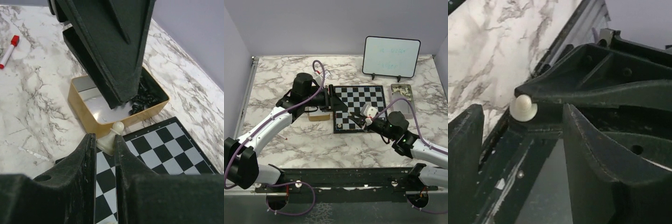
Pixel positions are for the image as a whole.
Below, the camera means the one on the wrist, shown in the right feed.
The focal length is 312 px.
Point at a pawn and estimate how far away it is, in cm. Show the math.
Location: (523, 108)
Edges: (512, 99), (532, 118)
Apparent size = sqrt((532 - 512)**2 + (118 - 99)**2) = 28 px
True size ~ 1.6 cm
Distance from the camera = focal length * true size / apparent size = 312 * 1.6 / 28 = 17.8 cm
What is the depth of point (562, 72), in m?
0.21
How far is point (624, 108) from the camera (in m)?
0.20
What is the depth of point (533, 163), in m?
0.53
